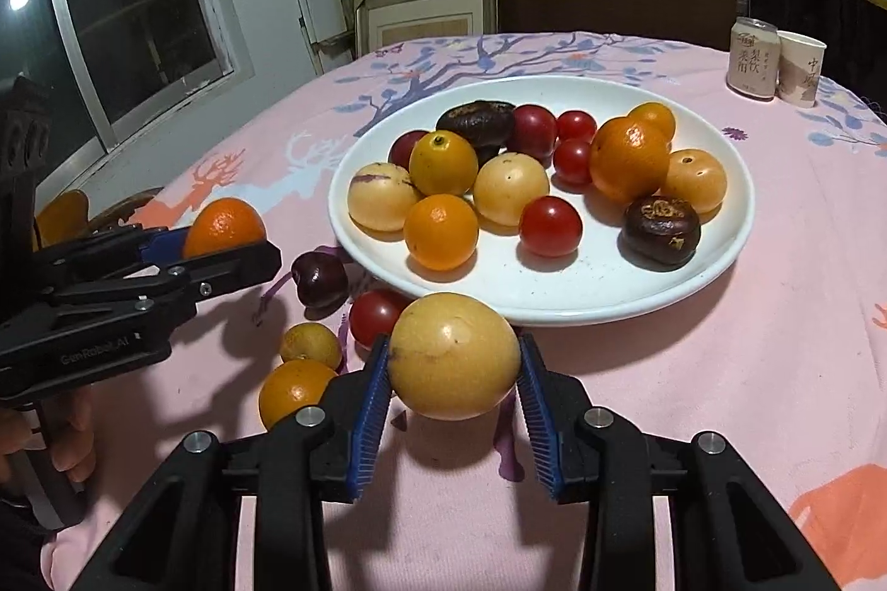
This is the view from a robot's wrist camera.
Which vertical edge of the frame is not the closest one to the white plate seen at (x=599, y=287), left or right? Left
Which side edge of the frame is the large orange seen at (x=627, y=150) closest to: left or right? Right
